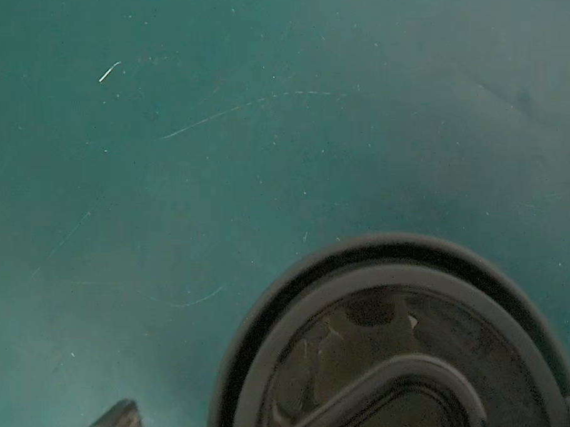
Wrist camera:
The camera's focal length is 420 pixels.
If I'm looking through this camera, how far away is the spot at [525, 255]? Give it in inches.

Approximately 10.0 in.

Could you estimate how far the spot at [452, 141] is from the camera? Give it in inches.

About 10.9 in from the camera.

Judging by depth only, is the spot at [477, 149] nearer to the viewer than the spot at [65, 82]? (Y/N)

Y

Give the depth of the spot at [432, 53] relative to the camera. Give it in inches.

11.5 in or so.

